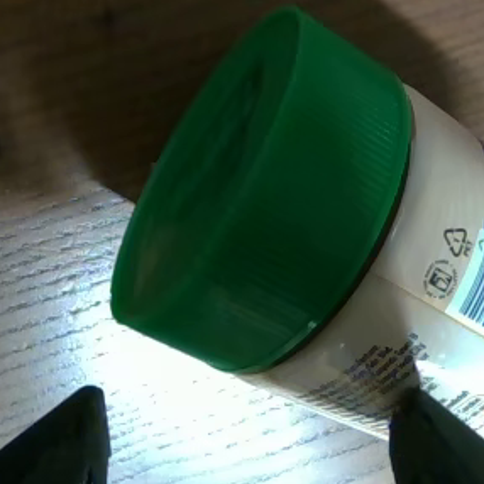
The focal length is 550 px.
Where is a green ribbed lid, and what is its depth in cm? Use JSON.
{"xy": [263, 214], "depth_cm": 7.9}
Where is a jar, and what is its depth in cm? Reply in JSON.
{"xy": [356, 263], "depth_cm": 8.2}
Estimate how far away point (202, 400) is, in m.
0.159
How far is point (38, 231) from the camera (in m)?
0.133
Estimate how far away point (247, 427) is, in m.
0.166
